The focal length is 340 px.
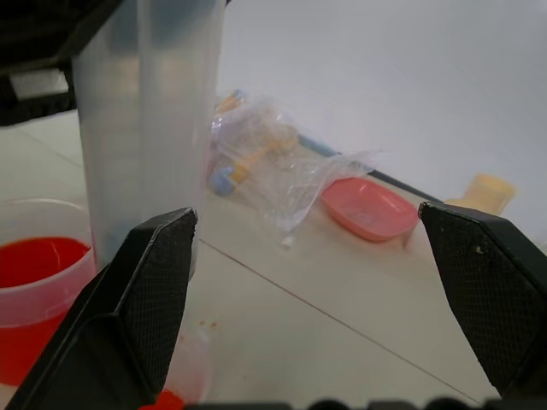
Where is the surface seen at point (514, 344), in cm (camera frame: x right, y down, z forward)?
(4.6, 2.6, 6.3)

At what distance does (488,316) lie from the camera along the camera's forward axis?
7.0 centimetres

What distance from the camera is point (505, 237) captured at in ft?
0.23

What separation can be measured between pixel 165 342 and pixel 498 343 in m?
0.07

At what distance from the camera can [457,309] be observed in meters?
0.08

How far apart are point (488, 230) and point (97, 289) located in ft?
0.27

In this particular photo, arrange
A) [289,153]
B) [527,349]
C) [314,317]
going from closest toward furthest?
[527,349]
[314,317]
[289,153]

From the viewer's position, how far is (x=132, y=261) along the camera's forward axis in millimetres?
66

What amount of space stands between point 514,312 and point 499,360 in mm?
12

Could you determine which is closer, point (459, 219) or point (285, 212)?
point (459, 219)

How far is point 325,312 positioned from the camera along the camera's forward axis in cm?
36.3

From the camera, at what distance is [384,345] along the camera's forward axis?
1.100 feet

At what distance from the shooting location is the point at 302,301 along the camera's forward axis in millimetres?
369

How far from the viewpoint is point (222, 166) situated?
50.3cm

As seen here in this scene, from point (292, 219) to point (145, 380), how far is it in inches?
15.71

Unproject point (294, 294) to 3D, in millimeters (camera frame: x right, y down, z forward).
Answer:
(28, 100, 377)

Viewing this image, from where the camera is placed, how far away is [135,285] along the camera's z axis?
6.2 centimetres

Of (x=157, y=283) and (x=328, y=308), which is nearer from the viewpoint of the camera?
(x=157, y=283)

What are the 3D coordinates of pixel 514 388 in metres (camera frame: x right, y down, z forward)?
(0.046, 0.035, 0.063)

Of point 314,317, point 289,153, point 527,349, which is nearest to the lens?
point 527,349

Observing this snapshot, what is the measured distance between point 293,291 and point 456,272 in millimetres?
310

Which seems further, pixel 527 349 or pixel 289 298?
pixel 289 298
